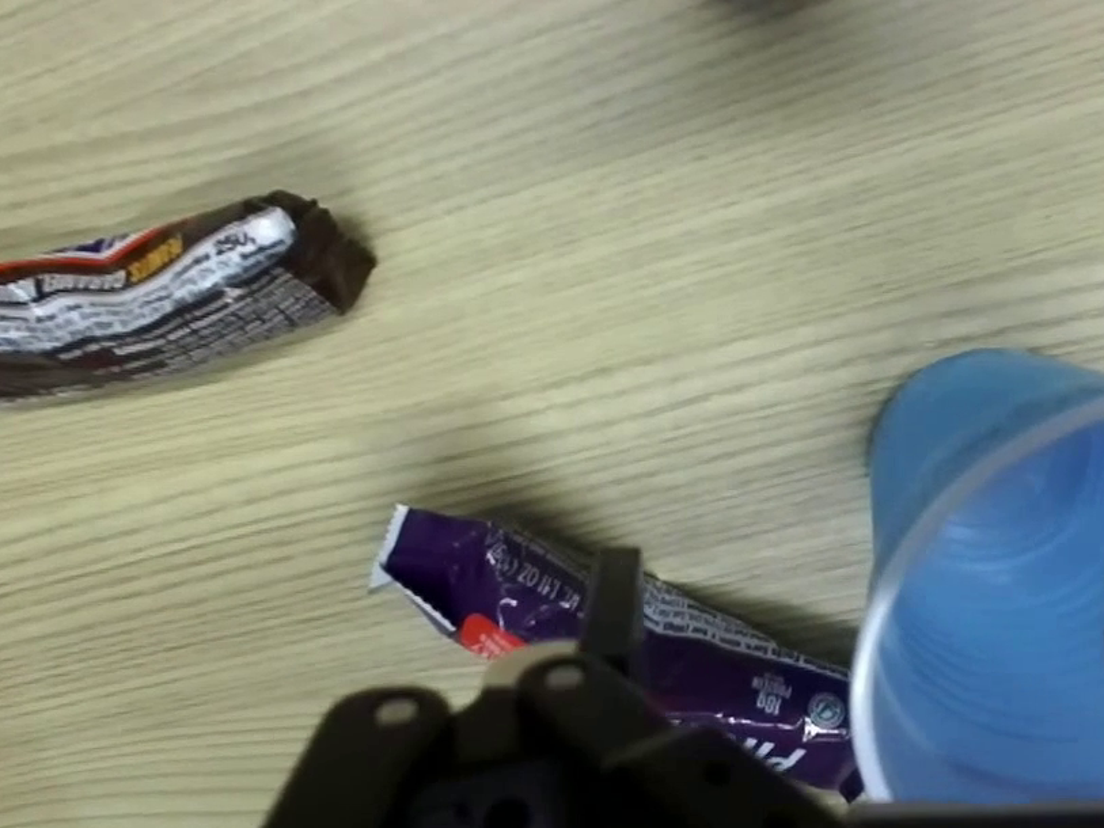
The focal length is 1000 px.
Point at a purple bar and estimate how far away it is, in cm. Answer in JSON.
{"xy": [728, 680], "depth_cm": 24.8}
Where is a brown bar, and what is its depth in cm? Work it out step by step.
Location: (112, 307)
Edge pixels: (91, 242), (127, 384)
Size in the image = √((127 - 91)² + (384 - 242)²) = 146 px
Actual size ≈ 3.4 cm
Depth = focal length · actual size / size in the image = 1000 · 3.4 / 146 = 23.3 cm
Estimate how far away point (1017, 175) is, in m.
0.237
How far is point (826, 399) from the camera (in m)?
0.257
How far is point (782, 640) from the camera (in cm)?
27.9
